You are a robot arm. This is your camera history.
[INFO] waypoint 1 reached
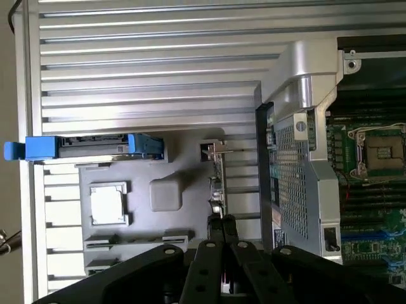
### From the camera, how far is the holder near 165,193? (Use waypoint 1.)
22.6 cm

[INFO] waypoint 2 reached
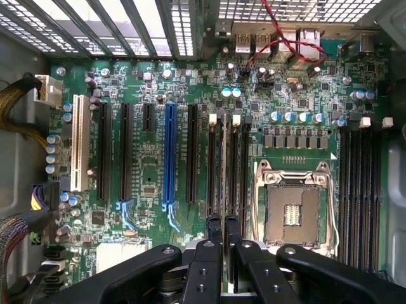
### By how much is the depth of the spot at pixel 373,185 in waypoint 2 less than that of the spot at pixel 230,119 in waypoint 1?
14.3 cm

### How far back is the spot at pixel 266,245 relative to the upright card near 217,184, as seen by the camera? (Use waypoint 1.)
5.8 cm

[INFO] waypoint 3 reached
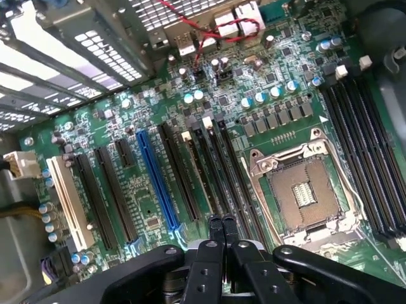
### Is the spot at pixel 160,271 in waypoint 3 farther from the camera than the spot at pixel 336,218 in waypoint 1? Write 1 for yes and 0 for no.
0

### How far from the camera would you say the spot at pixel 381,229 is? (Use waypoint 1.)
35.2 cm

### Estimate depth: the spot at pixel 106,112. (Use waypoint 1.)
37.7 cm

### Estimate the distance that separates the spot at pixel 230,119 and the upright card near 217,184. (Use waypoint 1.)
12.1 cm

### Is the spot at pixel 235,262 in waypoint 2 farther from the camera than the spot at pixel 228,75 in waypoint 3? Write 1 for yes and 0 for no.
0

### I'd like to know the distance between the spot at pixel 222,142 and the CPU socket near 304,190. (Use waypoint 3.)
8.3 cm

